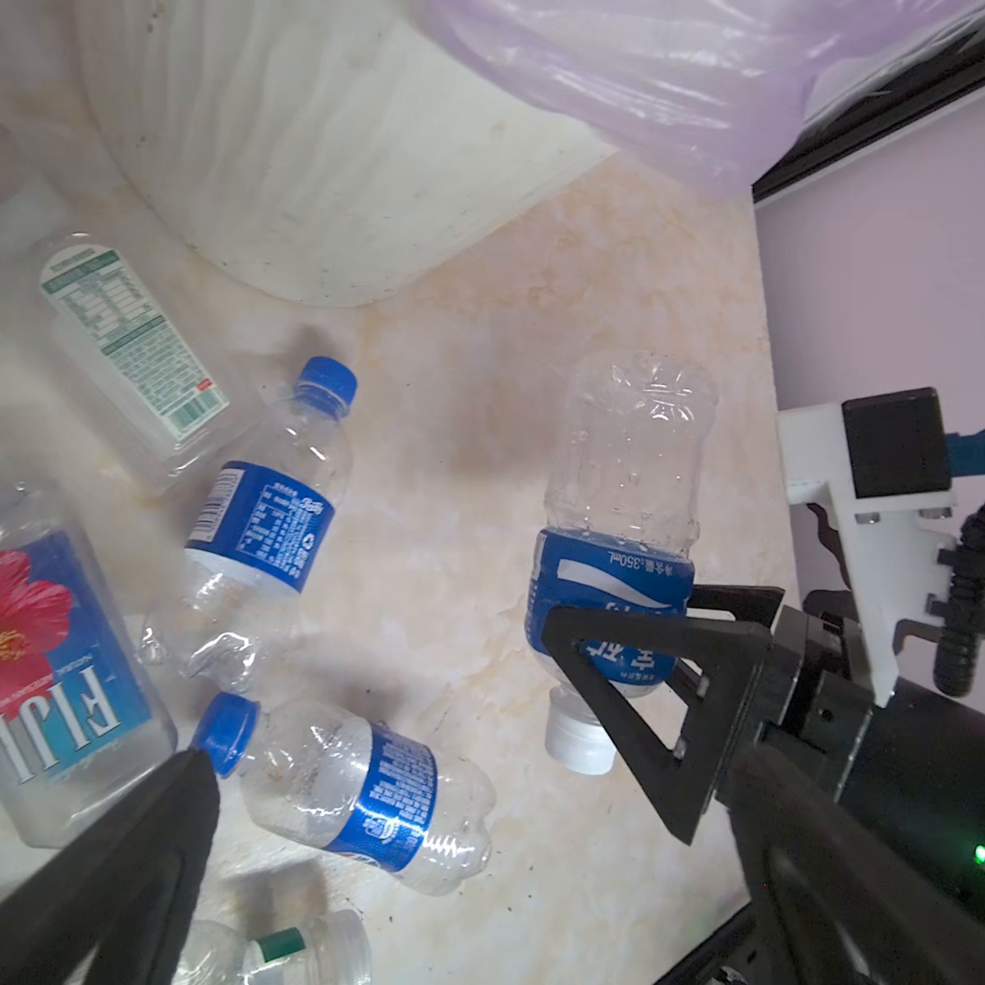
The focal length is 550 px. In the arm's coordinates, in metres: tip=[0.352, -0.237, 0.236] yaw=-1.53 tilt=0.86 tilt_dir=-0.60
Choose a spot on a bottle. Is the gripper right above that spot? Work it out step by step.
Bottle: pixel (628, 477)
Going straight down, the gripper lands at: (218, 658)
Gap right in the picture ≈ 0.119 m
Gap up in the picture ≈ 0.069 m
Picture right, in the arm's axes = (cos(yaw), sin(yaw)) = (cos(-1.53), sin(-1.53)) = (0.041, -0.999)
Picture up, in the arm's axes = (-sin(yaw), cos(yaw)) = (0.999, 0.041)
Move = gap right × picture right + gap up × picture up = 0.119 × (0.041, -0.999) + 0.069 × (0.999, 0.041) = (0.074, -0.116) m
Goal = tip + move = (0.352, -0.237) + (0.074, -0.116) = (0.426, -0.353) m
Length of the move = √(0.074² + (-0.116)²) = 0.138 m
Lined up (within 0.02 m)? 0.138 ≥ 0.02, so no
